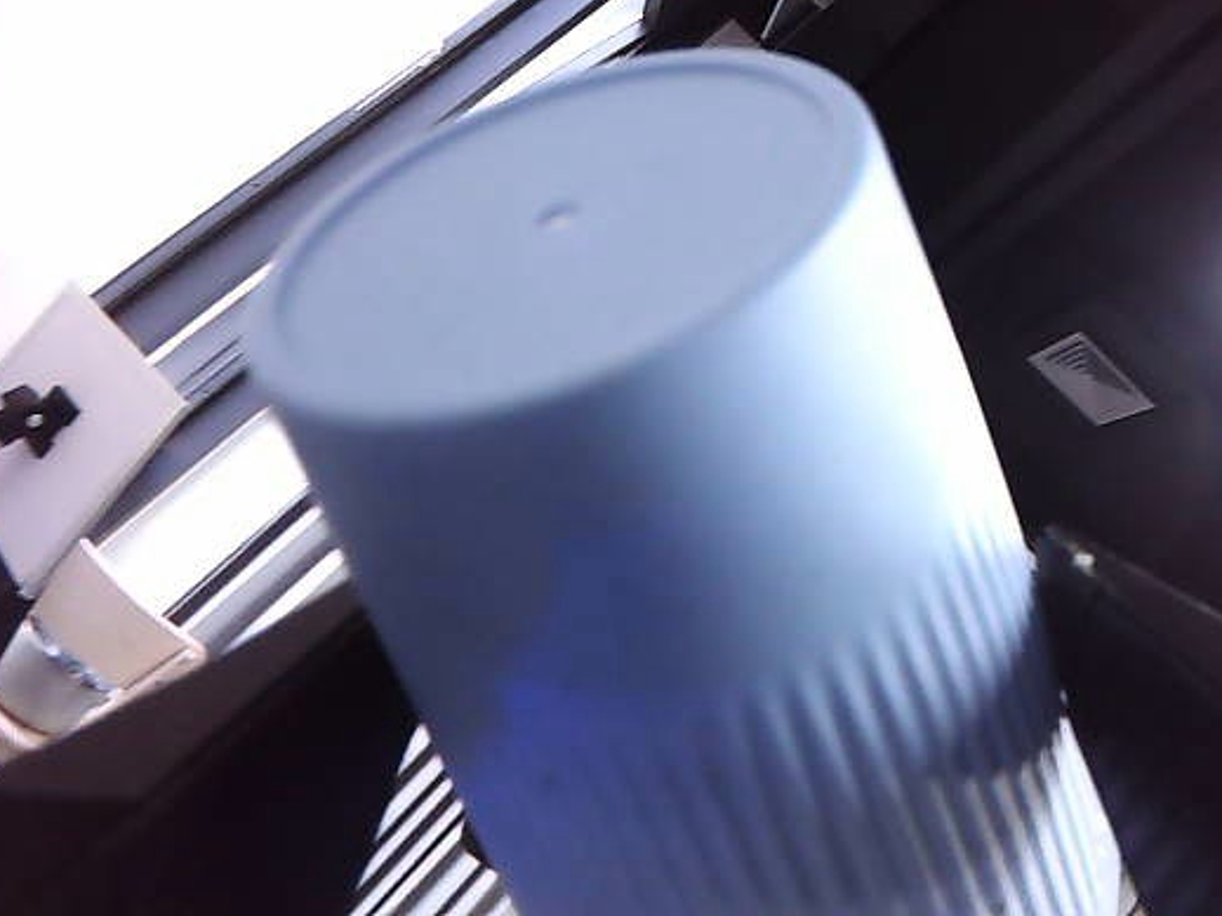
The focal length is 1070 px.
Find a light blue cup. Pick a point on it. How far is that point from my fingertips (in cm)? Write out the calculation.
Where the fingertips would meet: at (736, 568), depth: about 13.3 cm
Light blue cup: at (613, 375), depth: about 8.0 cm
Forward = object depth - fingertip depth = 8.0 - 13.3 = -5.3 cm
Right of the fingertips: about -0.9 cm
Down from the fingertips: about -2.5 cm
Total distance = sqrt(forward^2 + right^2 + down^2) = sqrt((-5.3)^2 + (-0.9)^2 + (-2.5)^2) = 5.9 cm
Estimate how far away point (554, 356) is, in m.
0.08
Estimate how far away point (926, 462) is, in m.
0.09
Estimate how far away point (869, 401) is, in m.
0.09
